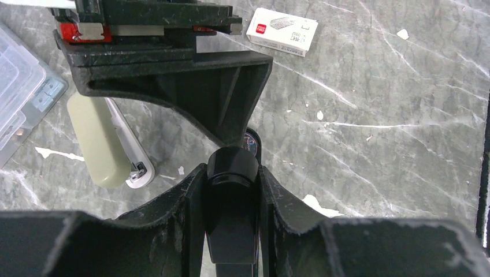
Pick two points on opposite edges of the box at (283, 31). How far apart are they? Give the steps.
Real size ≈ 6.0 cm
Endpoints: (250, 22), (312, 39)
Size in the image = √((312 - 250)² + (39 - 22)²) = 64 px
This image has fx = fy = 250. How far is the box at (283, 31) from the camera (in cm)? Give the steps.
Distance from the camera = focal length × real size / size in the image = 250 × 6.0 / 64 = 23.4 cm
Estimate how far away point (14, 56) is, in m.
0.251
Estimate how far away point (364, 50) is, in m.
0.232
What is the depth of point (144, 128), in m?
0.258
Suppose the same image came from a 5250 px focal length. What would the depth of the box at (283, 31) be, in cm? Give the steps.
Distance from the camera = focal length × real size / size in the image = 5250 × 6.0 / 64 = 492.2 cm
